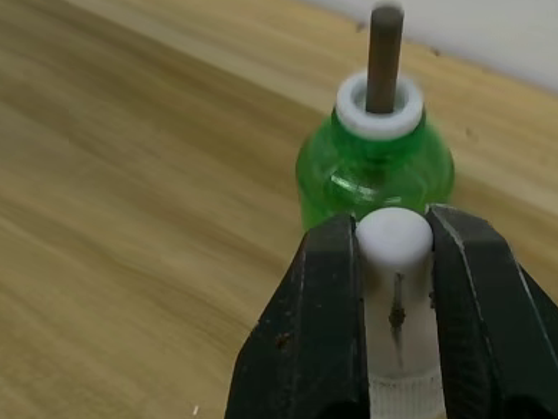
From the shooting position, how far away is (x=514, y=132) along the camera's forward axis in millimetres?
192

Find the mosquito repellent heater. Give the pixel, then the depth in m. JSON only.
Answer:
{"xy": [398, 307], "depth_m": 0.095}

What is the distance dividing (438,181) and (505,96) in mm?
90

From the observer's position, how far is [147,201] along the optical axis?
18.1 cm

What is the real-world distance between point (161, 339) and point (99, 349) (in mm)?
16

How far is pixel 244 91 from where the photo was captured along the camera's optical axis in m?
0.21

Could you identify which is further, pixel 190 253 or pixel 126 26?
pixel 126 26

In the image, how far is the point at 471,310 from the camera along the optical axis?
0.07 m

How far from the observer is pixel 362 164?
13.0 centimetres

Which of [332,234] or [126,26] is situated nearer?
[332,234]

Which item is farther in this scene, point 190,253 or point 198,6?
point 198,6

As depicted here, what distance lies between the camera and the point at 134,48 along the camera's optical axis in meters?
0.23

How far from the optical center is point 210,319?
157 mm

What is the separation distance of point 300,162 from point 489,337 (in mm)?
95

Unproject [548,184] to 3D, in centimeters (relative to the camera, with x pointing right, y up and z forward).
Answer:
(8.9, 0.8, 17.8)

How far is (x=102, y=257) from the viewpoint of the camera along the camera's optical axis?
17.0 cm

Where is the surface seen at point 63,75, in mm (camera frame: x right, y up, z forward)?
(-81, 51, 221)
